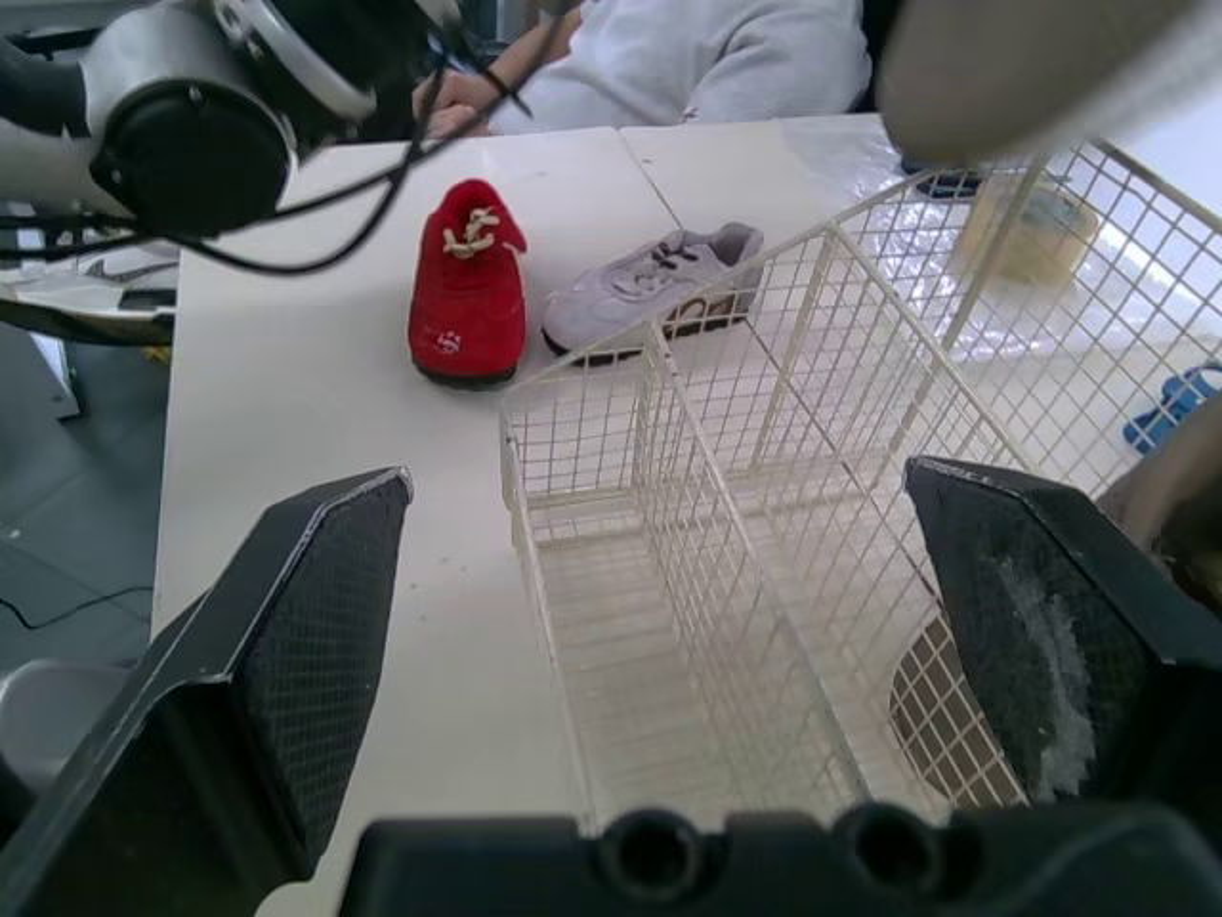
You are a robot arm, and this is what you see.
Question: Would 'it's to the right of the red shoe located at [468, 300]' be a correct hint for locating the small grey shoe located at [669, 277] in this photo?
a) no
b) yes
Answer: b

Question: If x increases rightward in the image, is the image x of the red shoe located at [468, 300] minus the image x of the small grey shoe located at [669, 277] negative or positive?
a) positive
b) negative
Answer: b

